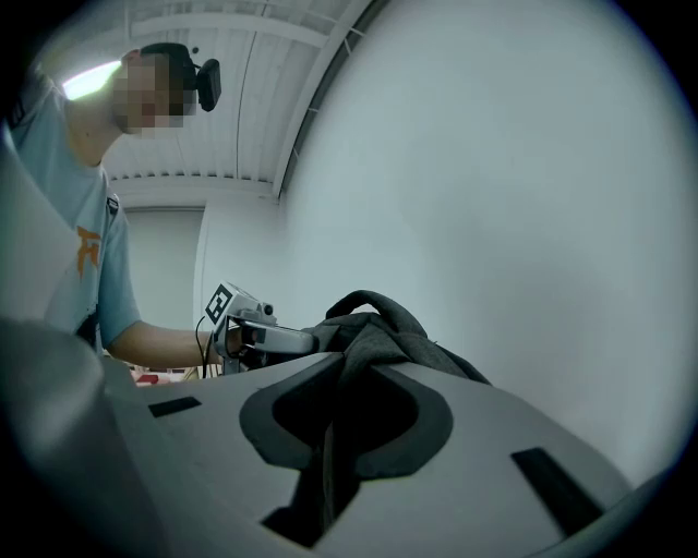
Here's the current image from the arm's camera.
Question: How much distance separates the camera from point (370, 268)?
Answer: 54.4 cm

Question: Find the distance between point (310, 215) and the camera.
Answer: 112.9 cm

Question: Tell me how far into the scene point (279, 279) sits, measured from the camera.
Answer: 202.6 cm

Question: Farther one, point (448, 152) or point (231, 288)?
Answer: Point (448, 152)

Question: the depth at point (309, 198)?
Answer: 117.9 cm

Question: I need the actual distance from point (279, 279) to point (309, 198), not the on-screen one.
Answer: 121.7 cm

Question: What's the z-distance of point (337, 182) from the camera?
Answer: 78.2 cm

